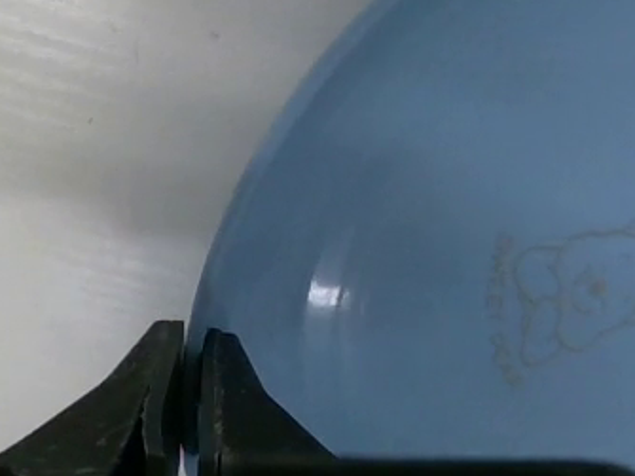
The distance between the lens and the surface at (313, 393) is 17.8 cm.
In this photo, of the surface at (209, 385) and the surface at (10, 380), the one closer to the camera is the surface at (209, 385).
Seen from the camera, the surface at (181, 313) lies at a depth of 18.5 cm.
